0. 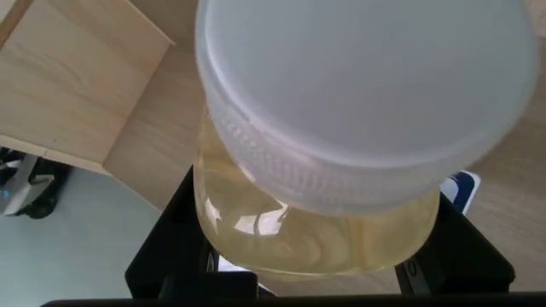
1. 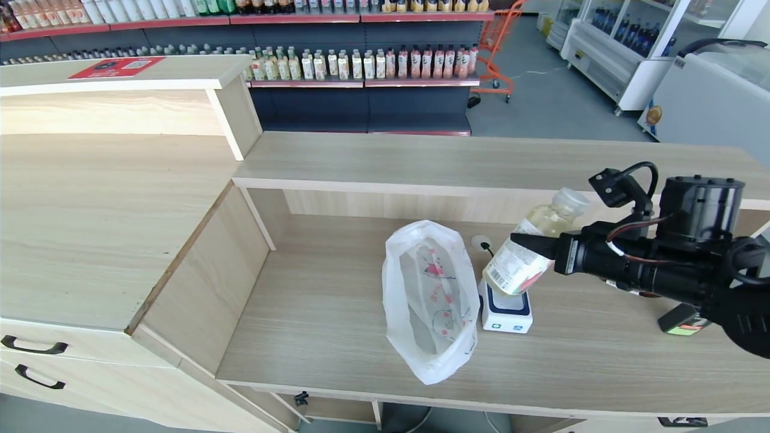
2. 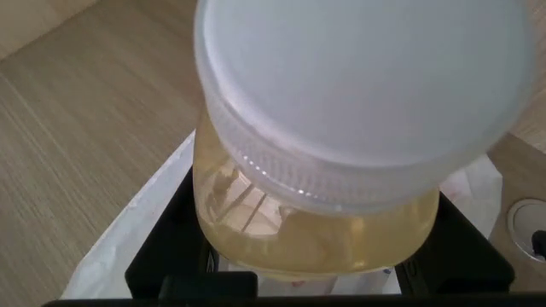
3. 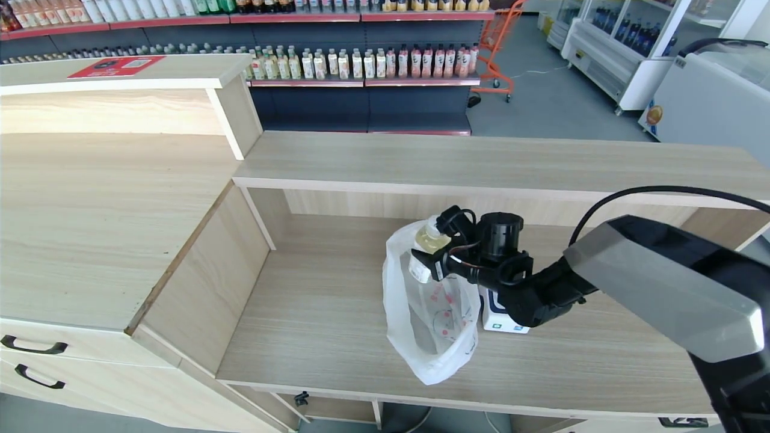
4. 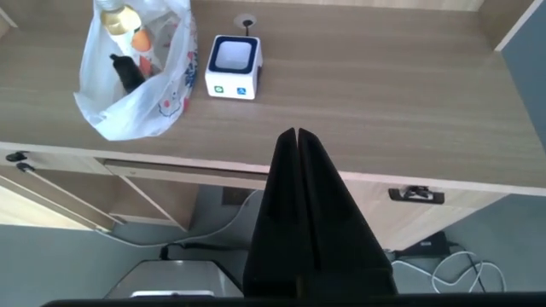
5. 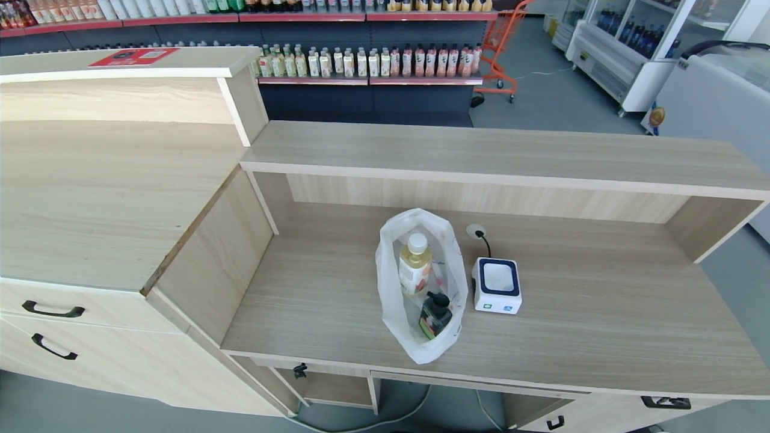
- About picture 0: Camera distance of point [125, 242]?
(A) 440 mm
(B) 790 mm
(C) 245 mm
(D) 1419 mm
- (D) 1419 mm
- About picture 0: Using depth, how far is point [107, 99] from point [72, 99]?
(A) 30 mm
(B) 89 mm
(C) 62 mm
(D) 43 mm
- (C) 62 mm
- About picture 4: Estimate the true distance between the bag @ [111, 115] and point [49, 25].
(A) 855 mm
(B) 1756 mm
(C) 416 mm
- (C) 416 mm
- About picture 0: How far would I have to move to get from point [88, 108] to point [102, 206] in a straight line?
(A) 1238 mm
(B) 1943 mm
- (A) 1238 mm
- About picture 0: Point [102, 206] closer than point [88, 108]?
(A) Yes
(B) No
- (B) No
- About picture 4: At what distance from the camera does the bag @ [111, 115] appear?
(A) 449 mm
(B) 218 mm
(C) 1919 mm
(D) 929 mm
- (A) 449 mm
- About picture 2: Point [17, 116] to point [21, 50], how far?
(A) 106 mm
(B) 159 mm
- (A) 106 mm
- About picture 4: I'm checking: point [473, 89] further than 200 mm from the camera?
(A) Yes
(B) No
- (A) Yes
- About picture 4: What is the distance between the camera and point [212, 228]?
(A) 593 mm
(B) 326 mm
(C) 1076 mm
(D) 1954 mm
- (C) 1076 mm
